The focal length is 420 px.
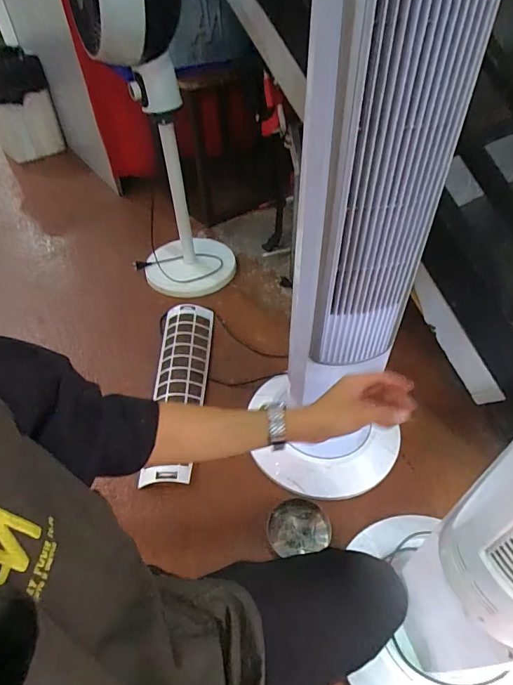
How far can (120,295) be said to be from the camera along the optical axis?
4.760ft

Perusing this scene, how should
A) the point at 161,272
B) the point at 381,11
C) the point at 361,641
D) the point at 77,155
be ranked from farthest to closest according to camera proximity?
the point at 77,155, the point at 161,272, the point at 361,641, the point at 381,11

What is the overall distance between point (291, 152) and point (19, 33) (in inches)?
62.49

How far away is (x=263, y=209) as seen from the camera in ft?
5.188

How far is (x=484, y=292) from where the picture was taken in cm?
79.4

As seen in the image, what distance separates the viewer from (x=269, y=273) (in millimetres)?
1408

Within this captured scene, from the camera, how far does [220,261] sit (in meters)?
1.435

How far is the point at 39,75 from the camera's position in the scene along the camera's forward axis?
2075 millimetres

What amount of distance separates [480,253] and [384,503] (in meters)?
0.605

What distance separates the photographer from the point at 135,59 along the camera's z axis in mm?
976

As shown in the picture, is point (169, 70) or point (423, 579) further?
point (169, 70)

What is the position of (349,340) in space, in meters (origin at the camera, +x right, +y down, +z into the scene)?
(0.145, -0.002, 0.663)

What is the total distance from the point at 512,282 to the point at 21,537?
2.689 ft

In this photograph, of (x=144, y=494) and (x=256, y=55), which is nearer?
(x=144, y=494)

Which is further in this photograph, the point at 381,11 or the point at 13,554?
the point at 381,11

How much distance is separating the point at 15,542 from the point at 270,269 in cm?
122.3

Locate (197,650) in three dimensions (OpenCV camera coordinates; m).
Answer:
(-0.064, 0.333, 0.454)

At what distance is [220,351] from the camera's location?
1.223 metres

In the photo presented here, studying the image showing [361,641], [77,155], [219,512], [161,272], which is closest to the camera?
[361,641]

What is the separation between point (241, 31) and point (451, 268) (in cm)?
87.6

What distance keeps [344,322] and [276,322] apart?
0.573 meters

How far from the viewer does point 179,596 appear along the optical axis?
473 mm

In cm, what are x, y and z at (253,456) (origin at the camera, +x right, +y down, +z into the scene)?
(-0.5, 23.3, 86.2)
